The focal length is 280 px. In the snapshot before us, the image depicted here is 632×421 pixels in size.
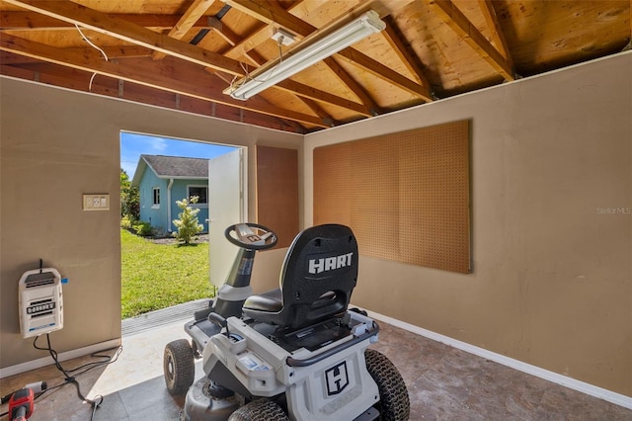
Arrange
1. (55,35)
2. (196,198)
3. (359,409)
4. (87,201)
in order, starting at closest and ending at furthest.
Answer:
(359,409)
(55,35)
(87,201)
(196,198)

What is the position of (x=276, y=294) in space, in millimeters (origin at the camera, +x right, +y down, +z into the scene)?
(-296, 640, 2123)

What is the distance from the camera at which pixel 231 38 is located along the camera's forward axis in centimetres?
227

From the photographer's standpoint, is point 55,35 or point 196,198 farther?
point 196,198

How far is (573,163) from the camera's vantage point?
2059 mm

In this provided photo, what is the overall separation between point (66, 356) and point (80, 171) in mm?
1606

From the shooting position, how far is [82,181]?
2488mm

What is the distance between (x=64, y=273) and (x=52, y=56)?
1720 millimetres

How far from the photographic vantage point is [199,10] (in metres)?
1.66

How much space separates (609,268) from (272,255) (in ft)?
10.9

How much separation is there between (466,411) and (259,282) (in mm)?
2651

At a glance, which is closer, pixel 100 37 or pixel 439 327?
pixel 100 37

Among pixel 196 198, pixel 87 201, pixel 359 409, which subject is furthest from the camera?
pixel 196 198

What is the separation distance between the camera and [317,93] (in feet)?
8.82

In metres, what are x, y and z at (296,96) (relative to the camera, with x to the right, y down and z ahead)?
(-0.23, -1.39, 3.41)

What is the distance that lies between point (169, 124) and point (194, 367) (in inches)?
92.9

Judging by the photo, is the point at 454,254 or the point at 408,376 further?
the point at 454,254

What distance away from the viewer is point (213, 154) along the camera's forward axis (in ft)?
15.1

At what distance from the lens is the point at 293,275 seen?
1.26 metres

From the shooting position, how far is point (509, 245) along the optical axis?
2.37 meters

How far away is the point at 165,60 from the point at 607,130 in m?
3.61

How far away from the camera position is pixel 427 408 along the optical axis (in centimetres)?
187

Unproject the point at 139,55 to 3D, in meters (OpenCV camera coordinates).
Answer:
(-1.50, -1.32, 2.38)
